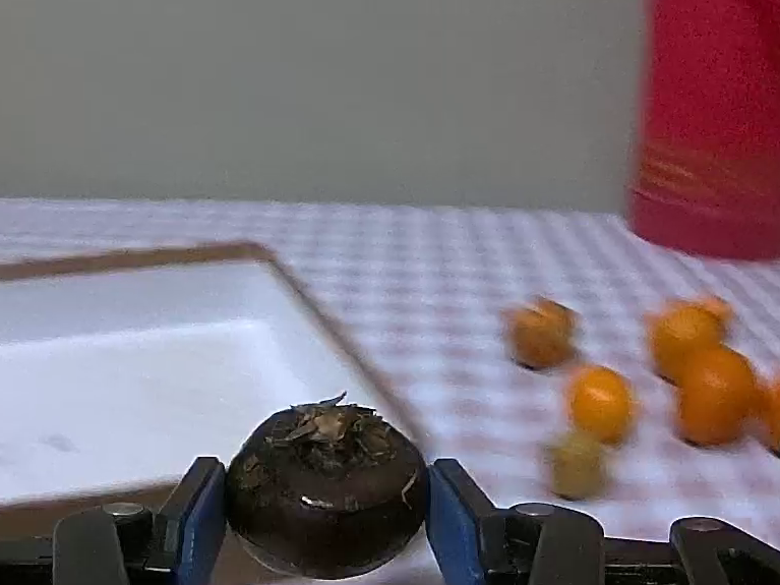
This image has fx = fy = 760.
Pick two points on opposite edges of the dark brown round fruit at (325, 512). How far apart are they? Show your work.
Actual size: about 3.5 cm
Endpoints: (325, 401), (325, 579)
Size in the image = 579 - 401 = 178 px
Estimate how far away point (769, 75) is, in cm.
47.5
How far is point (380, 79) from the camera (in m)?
0.654
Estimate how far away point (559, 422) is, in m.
0.319
